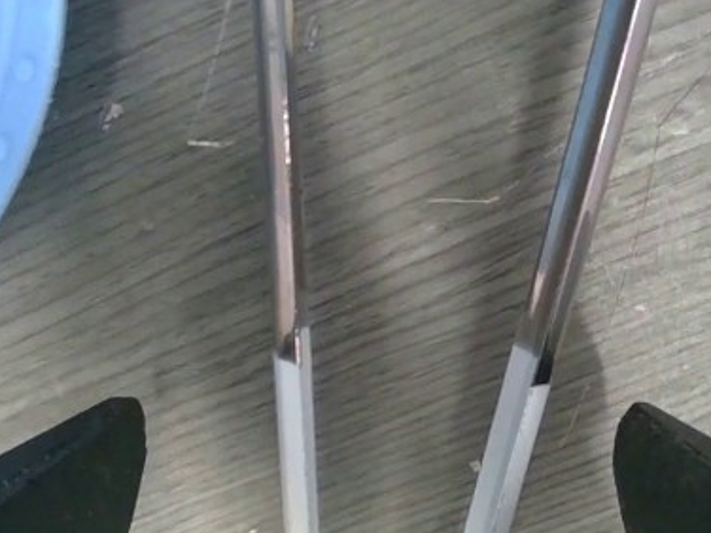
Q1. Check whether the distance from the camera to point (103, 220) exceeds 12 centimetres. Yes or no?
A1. Yes.

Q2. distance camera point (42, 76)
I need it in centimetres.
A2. Around 12.6 centimetres.

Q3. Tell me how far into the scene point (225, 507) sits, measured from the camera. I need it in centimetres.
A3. Around 16.5 centimetres.

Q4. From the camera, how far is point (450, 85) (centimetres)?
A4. Around 14.7 centimetres.

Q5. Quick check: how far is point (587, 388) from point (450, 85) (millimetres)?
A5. Around 63 millimetres.

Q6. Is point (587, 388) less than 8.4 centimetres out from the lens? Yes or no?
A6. No.

